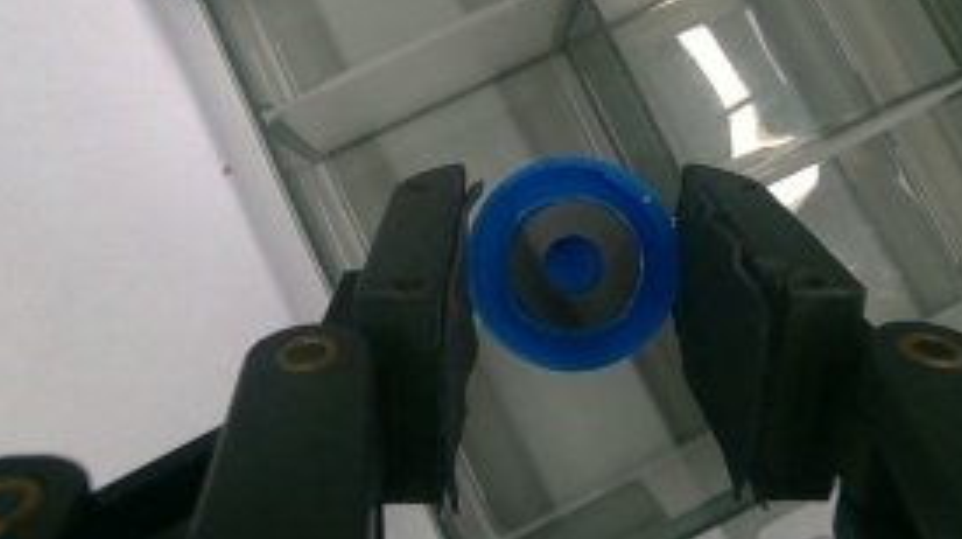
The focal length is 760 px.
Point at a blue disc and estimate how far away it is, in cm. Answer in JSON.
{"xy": [571, 257], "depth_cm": 9.0}
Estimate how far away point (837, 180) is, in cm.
17.9
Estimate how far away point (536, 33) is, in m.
0.160
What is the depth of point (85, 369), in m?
0.169
